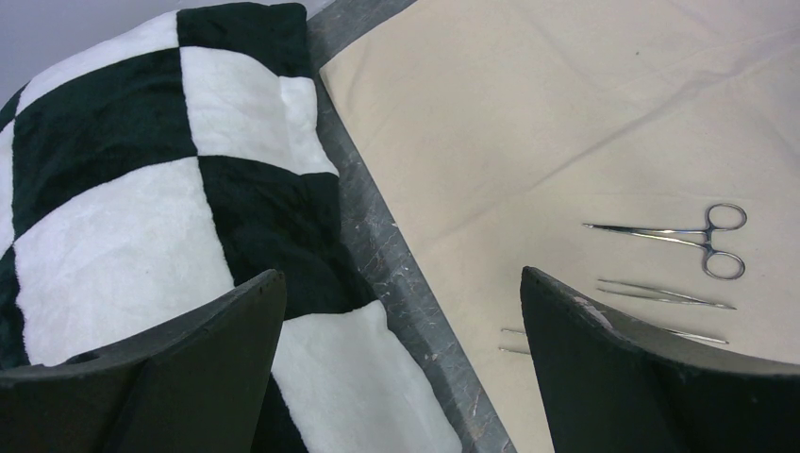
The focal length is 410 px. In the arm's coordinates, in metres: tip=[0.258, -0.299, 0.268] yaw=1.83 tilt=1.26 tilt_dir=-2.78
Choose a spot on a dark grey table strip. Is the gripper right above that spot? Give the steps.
Dark grey table strip: at (398, 268)
Going straight down, the gripper lands at: (486, 340)
Offset right in the image ≈ -0.085 m
Offset up in the image ≈ 0.076 m
Image right, in the arm's axes = (cos(yaw), sin(yaw)) = (cos(1.83), sin(1.83)) = (-0.256, 0.967)
Image up, in the arm's axes = (-sin(yaw), cos(yaw)) = (-0.967, -0.256)
Move = offset right · image right + offset up · image up = -0.085 · (-0.256, 0.967) + 0.076 · (-0.967, -0.256) = (-0.052, -0.102) m
Goal = tip + move = (0.258, -0.299) + (-0.052, -0.102) = (0.206, -0.401) m
Distance to move = √((-0.052)² + (-0.102)²) = 0.114 m
Lined up (within 0.02 m)? 0.114 ≥ 0.02, so no
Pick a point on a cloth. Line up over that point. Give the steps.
Cloth: at (542, 115)
Going straight down, the gripper lands at: (486, 340)
Offset right in the image ≈ 0.077 m
Offset up in the image ≈ 0.221 m
Image right, in the arm's axes = (cos(yaw), sin(yaw)) = (cos(1.83), sin(1.83)) = (-0.256, 0.967)
Image up, in the arm's axes = (-sin(yaw), cos(yaw)) = (-0.967, -0.256)
Move = offset right · image right + offset up · image up = 0.077 · (-0.256, 0.967) + 0.221 · (-0.967, -0.256) = (-0.233, 0.018) m
Goal = tip + move = (0.258, -0.299) + (-0.233, 0.018) = (0.025, -0.281) m
Distance to move = √((-0.233)² + 0.018²) = 0.234 m
Lined up before moving (within 0.02 m)? 0.234 ≥ 0.02, so no
